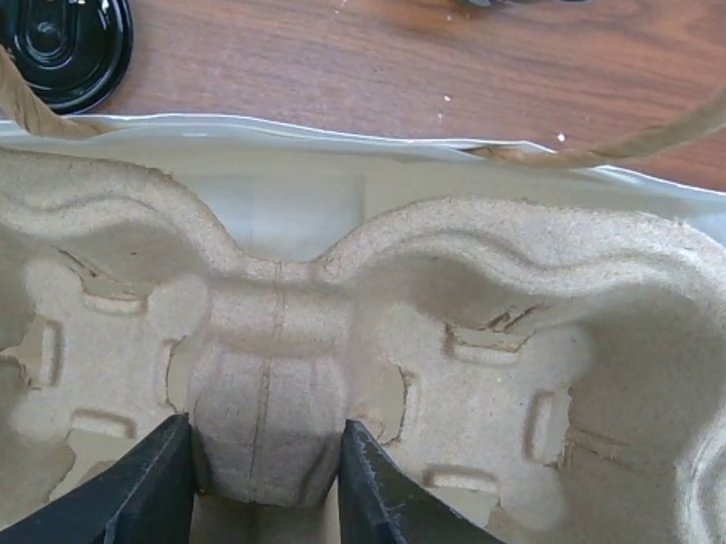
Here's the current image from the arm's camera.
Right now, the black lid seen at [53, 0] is 28.1 centimeters from the gripper tips.
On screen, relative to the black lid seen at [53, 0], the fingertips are lower.
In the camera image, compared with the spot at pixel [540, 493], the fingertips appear higher.
